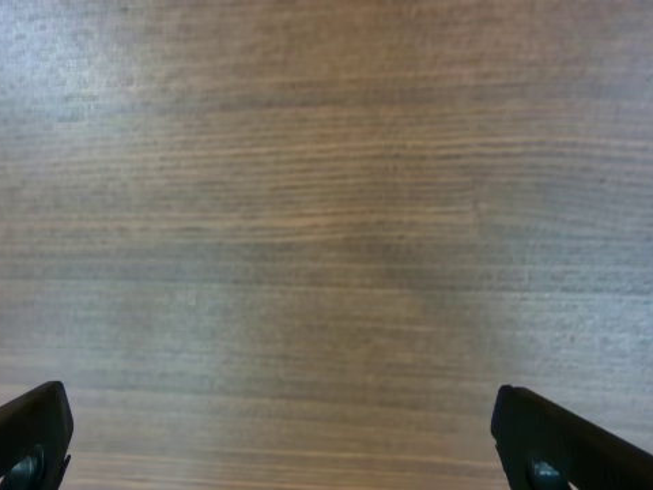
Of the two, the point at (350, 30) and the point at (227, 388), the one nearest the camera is the point at (350, 30).
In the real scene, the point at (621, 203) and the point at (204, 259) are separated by 15.7 centimeters, point to point.
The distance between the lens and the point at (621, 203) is 16.3 centimeters.
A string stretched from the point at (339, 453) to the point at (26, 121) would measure 20.6 centimeters.
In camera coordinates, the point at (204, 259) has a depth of 18.1 centimeters.
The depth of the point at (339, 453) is 22.4 centimeters.
